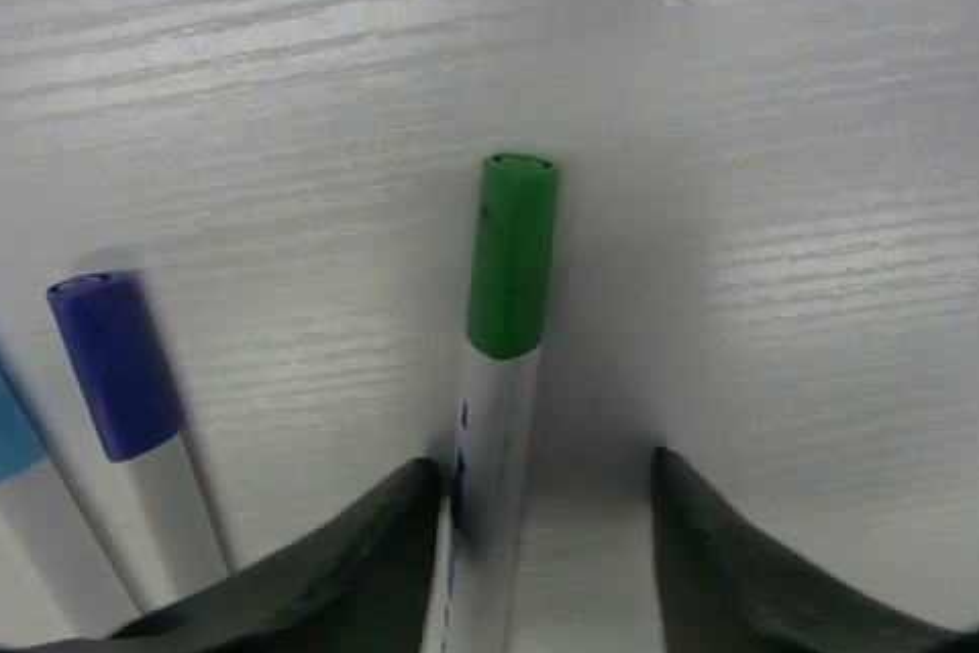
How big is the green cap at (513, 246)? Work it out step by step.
Actual size ≈ 3.1 cm
Edge pixels: (501, 357), (523, 156)
Size in pixels = sqrt((523 - 501)^2 + (357 - 156)^2) = 202 px
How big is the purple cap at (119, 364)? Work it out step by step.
Actual size ≈ 3.1 cm
Edge pixels: (87, 274), (150, 449)
Size in pixels = sqrt((150 - 87)^2 + (449 - 274)^2) = 186 px
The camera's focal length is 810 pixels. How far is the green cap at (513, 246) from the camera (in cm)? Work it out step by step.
Distance = focal length * actual size / size in pixels = 810 * 3.1 / 202 = 12.4 cm
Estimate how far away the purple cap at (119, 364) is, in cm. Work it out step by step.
Distance = focal length * actual size / size in pixels = 810 * 3.1 / 186 = 13.5 cm
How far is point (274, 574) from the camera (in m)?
0.090
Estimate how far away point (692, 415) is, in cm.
14.2
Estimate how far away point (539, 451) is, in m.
0.146
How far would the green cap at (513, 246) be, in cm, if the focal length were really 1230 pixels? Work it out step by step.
Distance = focal length * actual size / size in pixels = 1230 * 3.1 / 202 = 18.9 cm
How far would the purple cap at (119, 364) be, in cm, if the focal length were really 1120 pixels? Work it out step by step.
Distance = focal length * actual size / size in pixels = 1120 * 3.1 / 186 = 18.7 cm
